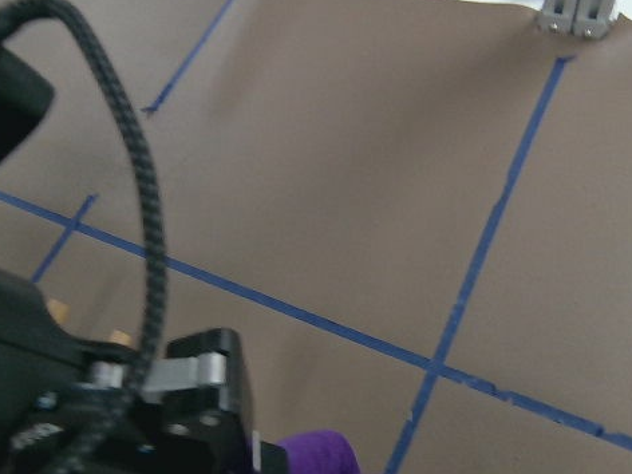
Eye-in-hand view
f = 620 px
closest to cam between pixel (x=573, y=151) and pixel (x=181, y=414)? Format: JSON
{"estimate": "pixel (x=181, y=414)"}
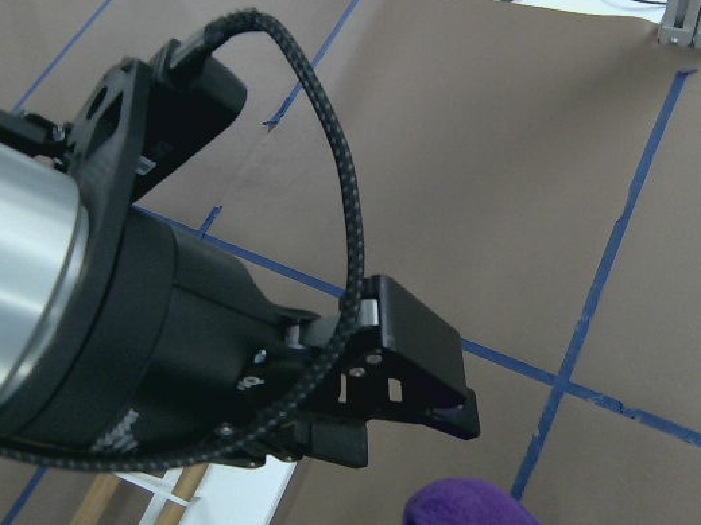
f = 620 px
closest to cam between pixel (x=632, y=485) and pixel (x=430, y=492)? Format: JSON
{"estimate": "pixel (x=430, y=492)"}
